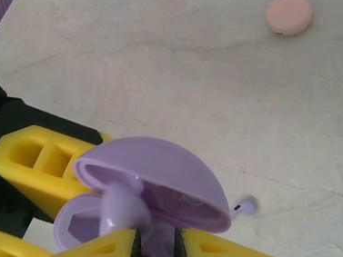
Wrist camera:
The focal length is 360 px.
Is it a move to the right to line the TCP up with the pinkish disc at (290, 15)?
Yep

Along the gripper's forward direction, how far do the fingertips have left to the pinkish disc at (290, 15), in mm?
334 millimetres

